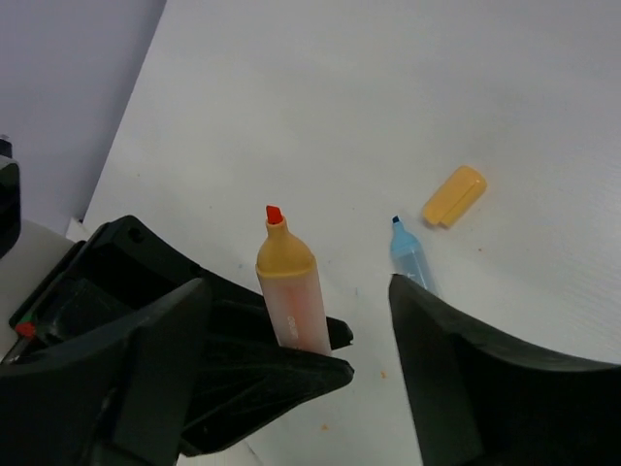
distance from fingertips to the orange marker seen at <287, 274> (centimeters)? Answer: ~0.9 centimeters.
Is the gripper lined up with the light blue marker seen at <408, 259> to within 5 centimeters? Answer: No.
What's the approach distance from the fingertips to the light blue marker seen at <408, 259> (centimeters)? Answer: ~8.2 centimeters.
